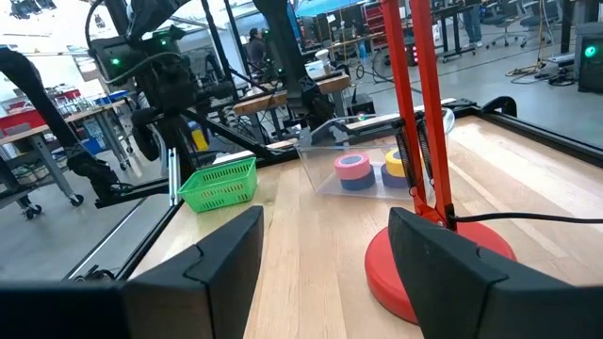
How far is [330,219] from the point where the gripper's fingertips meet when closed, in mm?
370

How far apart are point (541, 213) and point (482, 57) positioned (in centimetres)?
502.3

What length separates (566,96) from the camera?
269.7 centimetres

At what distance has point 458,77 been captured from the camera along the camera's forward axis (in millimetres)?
4236

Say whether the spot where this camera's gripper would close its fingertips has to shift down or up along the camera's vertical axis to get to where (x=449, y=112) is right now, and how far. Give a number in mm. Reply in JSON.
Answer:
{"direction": "up", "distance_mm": 105}

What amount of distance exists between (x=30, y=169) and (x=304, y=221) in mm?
4298

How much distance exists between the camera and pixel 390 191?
1.579 ft

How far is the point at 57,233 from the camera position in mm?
3056

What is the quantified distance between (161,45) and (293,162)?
1.223 ft

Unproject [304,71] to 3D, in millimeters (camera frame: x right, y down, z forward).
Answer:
(11, -225, 705)

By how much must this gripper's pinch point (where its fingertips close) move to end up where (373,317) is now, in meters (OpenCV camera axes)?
(0.060, 0.126, 0.184)

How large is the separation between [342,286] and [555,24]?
4.871 meters

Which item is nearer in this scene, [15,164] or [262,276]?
[262,276]

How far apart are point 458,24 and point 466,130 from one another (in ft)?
16.689

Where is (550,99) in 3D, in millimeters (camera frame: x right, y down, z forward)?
(2275, -625, 2743)

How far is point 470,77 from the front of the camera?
13.428 feet

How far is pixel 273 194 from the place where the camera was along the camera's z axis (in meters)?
0.609

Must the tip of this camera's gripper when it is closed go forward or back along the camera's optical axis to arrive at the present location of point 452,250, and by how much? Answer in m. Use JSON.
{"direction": "back", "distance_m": 0.037}

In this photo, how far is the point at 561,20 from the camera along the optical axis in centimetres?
346.1

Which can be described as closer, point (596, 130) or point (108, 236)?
point (596, 130)

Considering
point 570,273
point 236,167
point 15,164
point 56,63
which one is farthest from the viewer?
point 56,63

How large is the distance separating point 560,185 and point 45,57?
5654mm

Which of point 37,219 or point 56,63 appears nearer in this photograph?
point 37,219

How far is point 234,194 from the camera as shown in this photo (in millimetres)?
603

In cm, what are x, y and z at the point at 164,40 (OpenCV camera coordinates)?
(-25.0, -23.5, 55.9)

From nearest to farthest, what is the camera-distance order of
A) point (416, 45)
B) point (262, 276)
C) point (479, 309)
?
point (479, 309), point (416, 45), point (262, 276)

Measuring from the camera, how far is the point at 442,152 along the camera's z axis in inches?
10.19
